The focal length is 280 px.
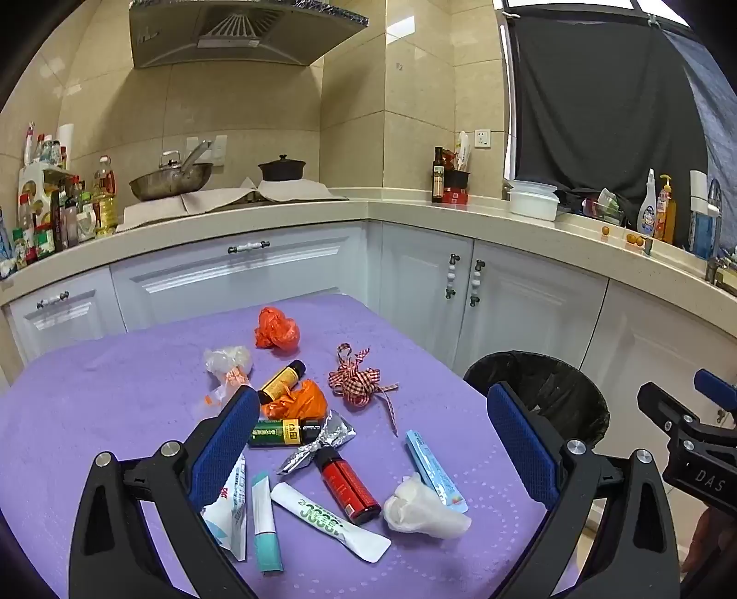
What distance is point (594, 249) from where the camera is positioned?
1.306 feet

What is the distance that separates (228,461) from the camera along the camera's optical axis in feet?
0.245

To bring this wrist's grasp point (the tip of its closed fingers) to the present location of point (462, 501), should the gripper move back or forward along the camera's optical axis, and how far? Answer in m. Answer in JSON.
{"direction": "forward", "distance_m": 0.048}

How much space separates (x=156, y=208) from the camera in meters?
0.602

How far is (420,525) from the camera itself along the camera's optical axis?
0.135 m

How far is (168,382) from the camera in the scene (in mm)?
286

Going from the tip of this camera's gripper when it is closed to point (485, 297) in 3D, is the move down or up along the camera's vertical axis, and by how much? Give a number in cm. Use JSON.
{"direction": "up", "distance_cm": 6.4}

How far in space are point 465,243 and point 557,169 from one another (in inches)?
26.44

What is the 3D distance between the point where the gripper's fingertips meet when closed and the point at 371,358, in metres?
0.235

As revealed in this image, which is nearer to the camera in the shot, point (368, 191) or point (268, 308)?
point (268, 308)

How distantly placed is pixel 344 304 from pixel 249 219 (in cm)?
37.3

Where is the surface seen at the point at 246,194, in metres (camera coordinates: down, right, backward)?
(-0.321, -0.352, -0.682)

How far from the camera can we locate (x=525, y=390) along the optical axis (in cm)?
51.3

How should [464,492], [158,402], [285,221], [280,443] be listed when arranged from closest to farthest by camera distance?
1. [464,492]
2. [280,443]
3. [158,402]
4. [285,221]

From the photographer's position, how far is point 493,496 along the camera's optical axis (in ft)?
0.590

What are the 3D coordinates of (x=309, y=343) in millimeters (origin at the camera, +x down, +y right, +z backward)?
(47, -90, -394)

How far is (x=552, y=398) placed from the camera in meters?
0.452

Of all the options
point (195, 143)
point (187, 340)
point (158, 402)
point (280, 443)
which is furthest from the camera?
point (195, 143)

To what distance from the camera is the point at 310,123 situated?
1.171 meters

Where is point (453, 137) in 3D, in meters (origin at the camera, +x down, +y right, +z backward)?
(-0.818, 0.380, -1.121)

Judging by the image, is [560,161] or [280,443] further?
[560,161]

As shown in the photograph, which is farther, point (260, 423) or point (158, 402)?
point (158, 402)

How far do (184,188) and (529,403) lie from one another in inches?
42.76

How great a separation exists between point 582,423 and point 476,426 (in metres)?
0.315

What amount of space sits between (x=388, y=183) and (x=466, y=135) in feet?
1.505

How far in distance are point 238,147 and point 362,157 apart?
56.9cm

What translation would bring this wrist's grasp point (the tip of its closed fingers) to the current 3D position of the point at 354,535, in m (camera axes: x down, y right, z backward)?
(0.118, -0.012, -0.016)
